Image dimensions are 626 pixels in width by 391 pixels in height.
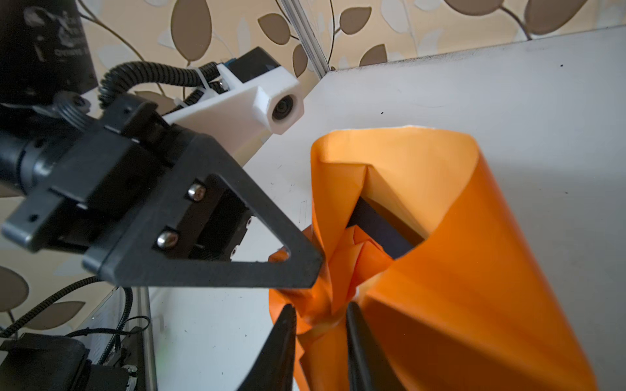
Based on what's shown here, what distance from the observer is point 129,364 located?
0.34 m

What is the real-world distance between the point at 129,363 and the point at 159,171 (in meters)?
0.42

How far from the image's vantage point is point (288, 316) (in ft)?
0.27

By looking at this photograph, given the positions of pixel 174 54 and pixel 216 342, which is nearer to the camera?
pixel 216 342

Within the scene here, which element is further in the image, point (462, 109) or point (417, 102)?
point (417, 102)

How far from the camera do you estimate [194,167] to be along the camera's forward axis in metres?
0.10

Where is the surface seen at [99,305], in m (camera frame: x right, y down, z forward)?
(-0.521, 0.255, 0.515)

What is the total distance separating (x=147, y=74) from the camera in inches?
4.75

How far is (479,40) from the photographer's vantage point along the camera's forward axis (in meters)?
0.41

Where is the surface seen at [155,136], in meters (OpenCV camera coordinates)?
(-0.073, -0.022, 0.097)

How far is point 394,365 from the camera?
79mm

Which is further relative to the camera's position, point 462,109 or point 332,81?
point 332,81

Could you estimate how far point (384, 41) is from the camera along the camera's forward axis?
1.732 feet

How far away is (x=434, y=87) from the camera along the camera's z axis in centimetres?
38.5

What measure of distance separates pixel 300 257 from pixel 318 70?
0.74 metres

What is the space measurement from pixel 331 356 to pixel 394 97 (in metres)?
0.43

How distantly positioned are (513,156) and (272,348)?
0.30m
